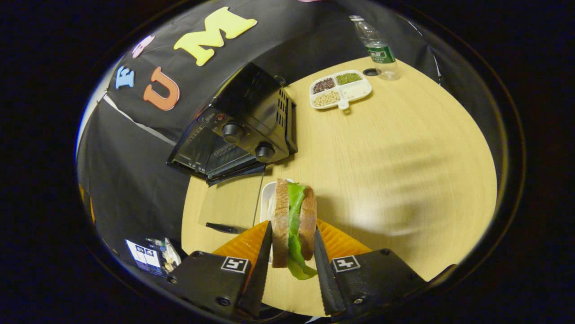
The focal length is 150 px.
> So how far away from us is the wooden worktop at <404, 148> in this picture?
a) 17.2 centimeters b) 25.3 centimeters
a
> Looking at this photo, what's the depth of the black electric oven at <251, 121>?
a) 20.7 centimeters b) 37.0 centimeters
a
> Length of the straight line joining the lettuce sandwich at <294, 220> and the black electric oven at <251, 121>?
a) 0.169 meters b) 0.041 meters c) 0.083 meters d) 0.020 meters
a
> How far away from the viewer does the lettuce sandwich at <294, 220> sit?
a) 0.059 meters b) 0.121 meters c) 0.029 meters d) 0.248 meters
b
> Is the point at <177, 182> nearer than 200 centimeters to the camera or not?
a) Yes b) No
a
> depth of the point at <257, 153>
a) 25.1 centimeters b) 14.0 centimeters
a
